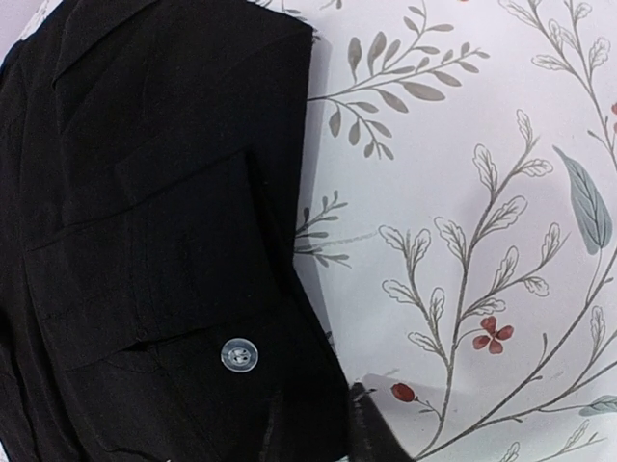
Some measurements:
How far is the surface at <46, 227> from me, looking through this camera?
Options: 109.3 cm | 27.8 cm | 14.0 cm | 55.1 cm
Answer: 14.0 cm
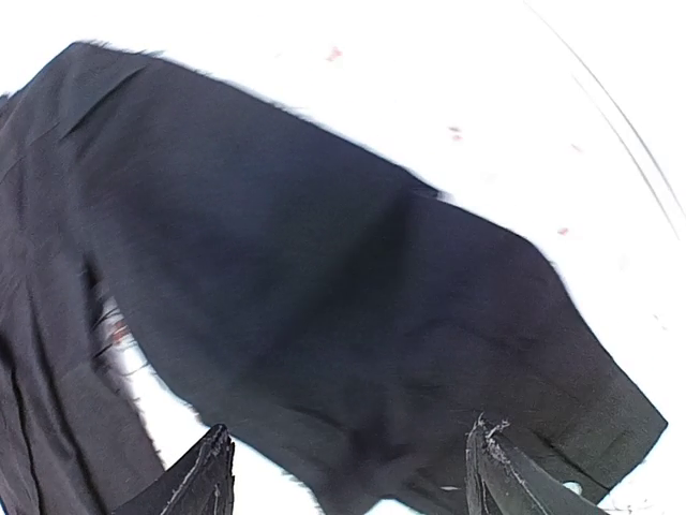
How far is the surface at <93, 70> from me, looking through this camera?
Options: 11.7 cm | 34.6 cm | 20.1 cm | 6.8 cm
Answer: 20.1 cm
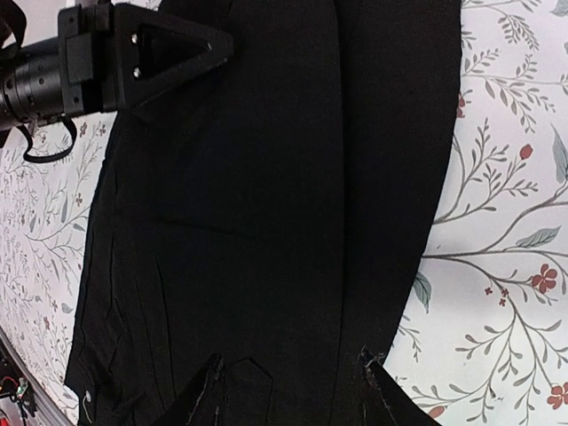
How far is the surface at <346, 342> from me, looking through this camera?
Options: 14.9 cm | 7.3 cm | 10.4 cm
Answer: 14.9 cm
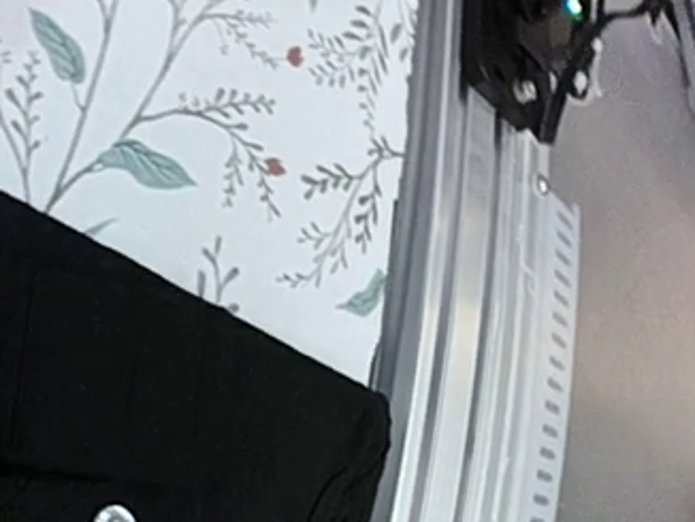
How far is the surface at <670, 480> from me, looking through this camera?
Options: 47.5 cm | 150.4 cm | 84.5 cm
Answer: 47.5 cm
